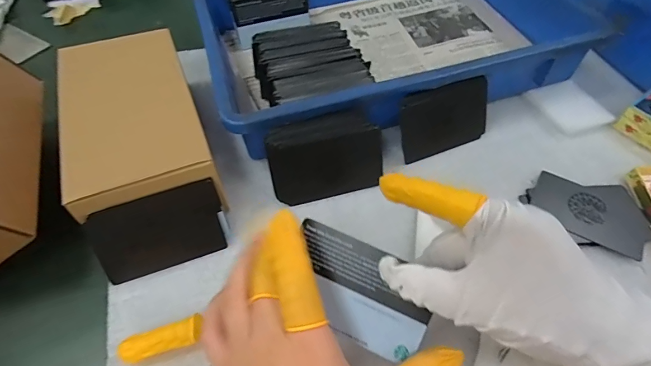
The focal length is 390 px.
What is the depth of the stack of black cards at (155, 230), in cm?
28.6
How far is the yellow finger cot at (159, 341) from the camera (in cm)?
25.4
